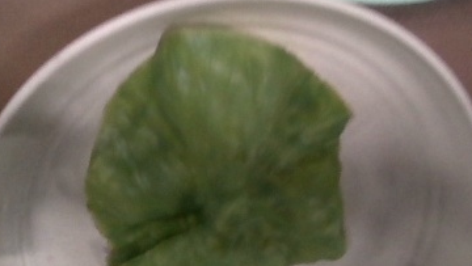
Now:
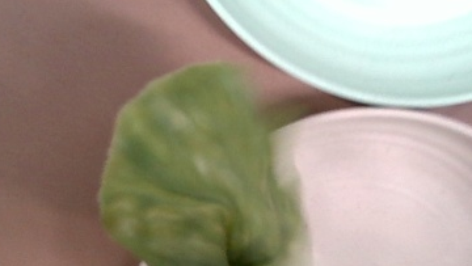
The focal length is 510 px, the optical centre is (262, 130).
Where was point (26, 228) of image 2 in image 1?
out of view
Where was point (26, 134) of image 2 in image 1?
out of view
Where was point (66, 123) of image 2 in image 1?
out of view
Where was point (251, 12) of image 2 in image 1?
out of view
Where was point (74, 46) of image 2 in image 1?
out of view
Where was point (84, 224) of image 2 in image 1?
out of view
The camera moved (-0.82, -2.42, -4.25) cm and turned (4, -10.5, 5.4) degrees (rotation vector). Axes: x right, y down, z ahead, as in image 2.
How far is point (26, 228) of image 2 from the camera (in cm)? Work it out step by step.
Same point in image 1: out of view, so can't triangulate
Depth ≈ 22.9 cm
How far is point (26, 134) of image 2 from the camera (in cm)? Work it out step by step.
Same point in image 1: out of view, so can't triangulate
Depth ≈ 21.6 cm
